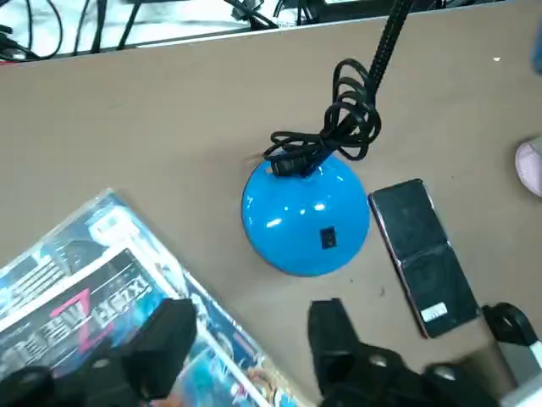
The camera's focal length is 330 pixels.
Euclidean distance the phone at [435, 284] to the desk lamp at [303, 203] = 0.171 metres
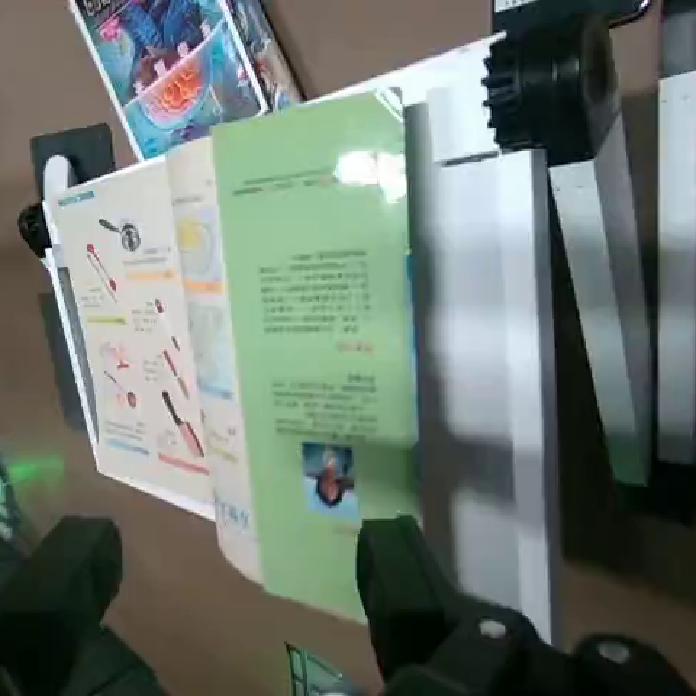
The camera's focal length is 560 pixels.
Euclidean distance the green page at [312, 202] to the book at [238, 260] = 0.046 metres
